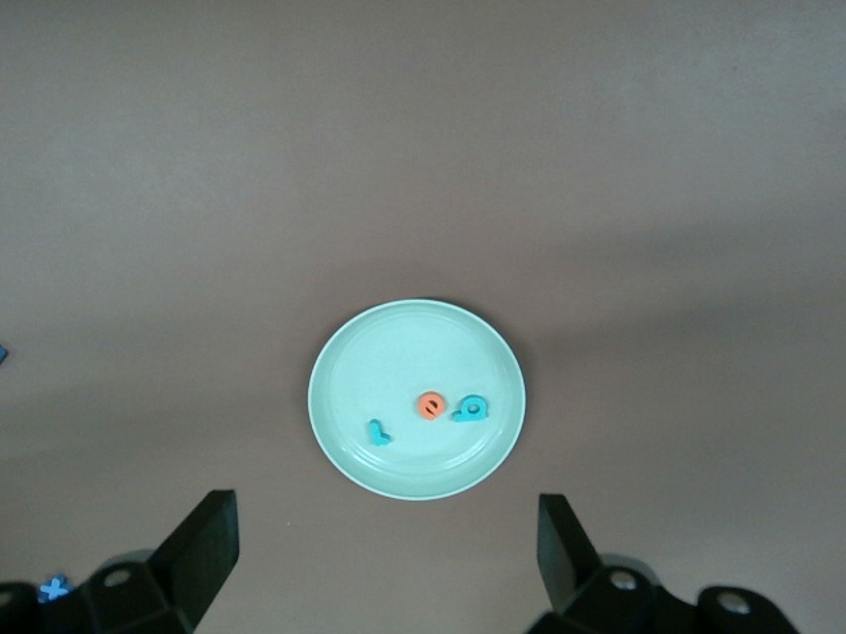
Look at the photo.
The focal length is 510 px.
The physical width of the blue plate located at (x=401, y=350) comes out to one hundred ninety-eight millimetres.
